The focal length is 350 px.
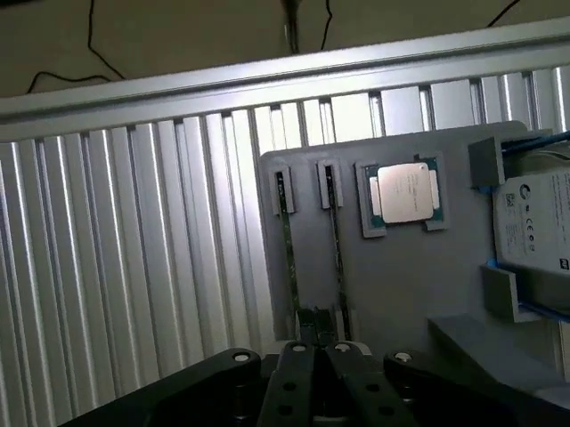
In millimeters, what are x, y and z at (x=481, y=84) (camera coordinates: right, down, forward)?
(155, -104, 273)

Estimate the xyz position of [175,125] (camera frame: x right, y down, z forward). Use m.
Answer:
(-0.090, -0.076, 0.290)

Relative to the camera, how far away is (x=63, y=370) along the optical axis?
0.293 meters

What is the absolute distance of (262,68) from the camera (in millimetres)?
279

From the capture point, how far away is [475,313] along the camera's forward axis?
0.881ft

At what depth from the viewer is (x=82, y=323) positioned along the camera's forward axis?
29.2 centimetres

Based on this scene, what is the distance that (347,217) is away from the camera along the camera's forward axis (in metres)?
0.272

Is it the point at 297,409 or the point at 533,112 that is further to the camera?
the point at 533,112

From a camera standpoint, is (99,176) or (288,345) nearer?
(288,345)

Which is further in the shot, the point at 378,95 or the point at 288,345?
the point at 378,95

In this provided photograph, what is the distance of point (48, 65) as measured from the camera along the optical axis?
1.181 metres

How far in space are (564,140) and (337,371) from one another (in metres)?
0.189

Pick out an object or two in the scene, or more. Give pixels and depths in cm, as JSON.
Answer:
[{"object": "hard drive", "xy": [535, 231], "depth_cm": 21.5}, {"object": "processor chip", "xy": [405, 193], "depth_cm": 25.6}, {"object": "grey holder tray", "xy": [400, 276], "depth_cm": 27.1}]

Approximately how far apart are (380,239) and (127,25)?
1.255 metres

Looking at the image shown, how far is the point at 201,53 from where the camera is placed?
1.138 metres

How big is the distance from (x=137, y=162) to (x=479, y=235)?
0.280 m

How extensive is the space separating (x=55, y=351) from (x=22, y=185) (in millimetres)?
144

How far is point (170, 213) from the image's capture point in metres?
0.287
